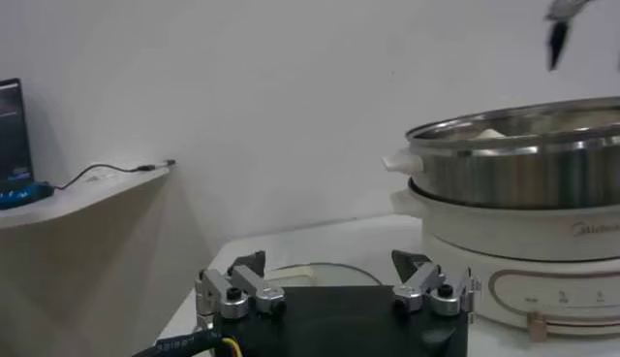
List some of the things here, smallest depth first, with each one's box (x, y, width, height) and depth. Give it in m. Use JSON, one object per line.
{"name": "stainless steel steamer pot", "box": [384, 97, 236, 113], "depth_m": 0.281}
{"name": "white electric cooker", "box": [391, 189, 229, 151], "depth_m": 0.314}
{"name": "blue object", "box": [0, 182, 54, 28], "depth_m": 0.549}
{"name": "laptop", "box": [0, 79, 34, 112], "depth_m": 0.726}

